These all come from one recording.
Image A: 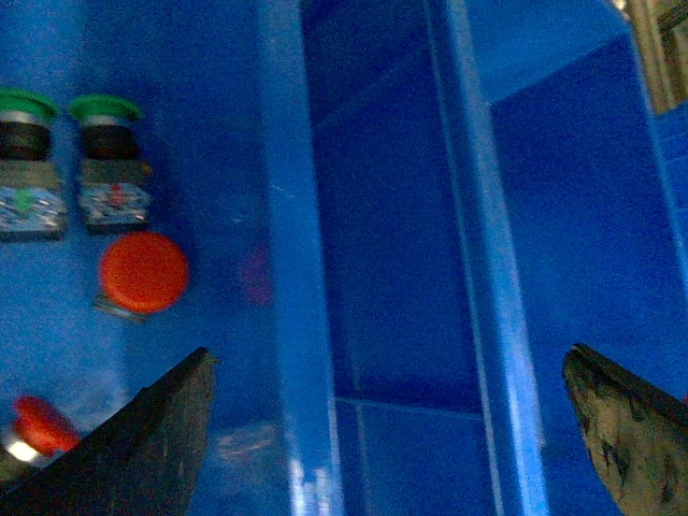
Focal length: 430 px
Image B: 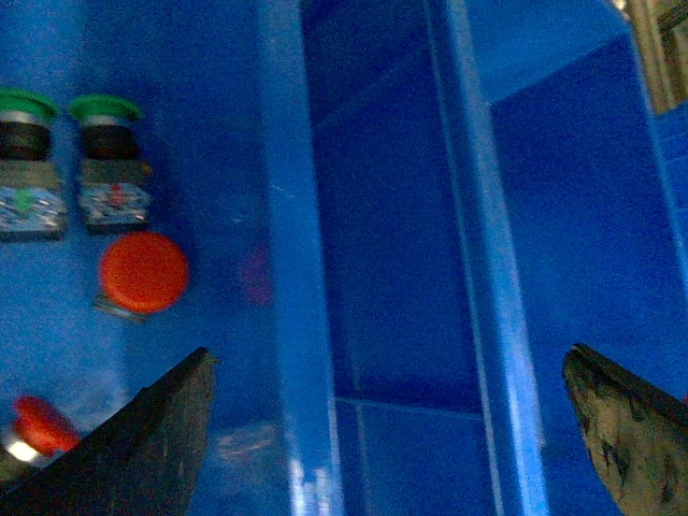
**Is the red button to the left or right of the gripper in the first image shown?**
Left.

